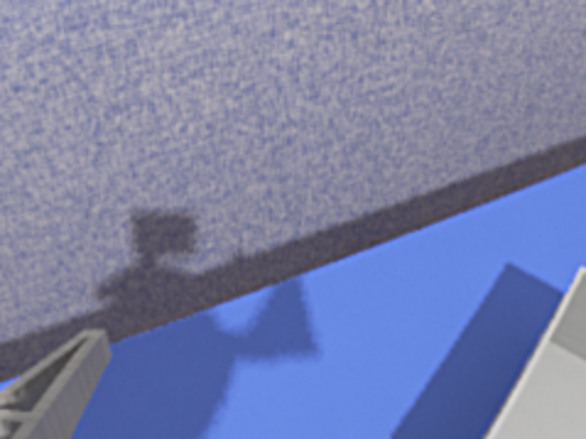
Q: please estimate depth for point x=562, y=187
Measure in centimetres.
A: 48.4 cm
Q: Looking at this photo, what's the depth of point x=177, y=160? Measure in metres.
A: 0.727 m
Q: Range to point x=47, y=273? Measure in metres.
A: 0.764 m
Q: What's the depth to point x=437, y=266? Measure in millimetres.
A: 435 mm
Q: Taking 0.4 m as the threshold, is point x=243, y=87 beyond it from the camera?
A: Yep
